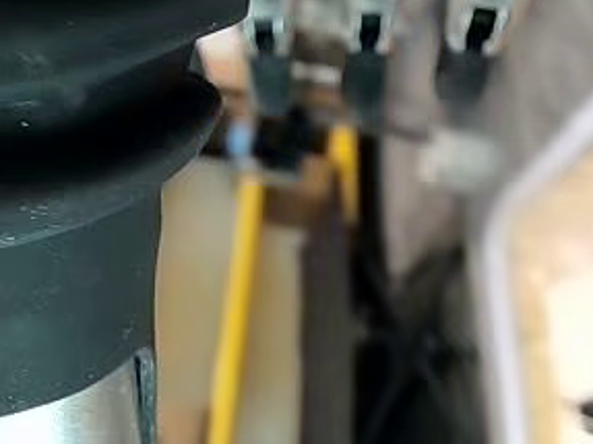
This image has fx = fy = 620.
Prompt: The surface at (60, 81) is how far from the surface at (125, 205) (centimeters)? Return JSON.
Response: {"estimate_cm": 1.7}

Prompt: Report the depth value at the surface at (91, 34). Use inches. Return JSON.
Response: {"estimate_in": 2.1}

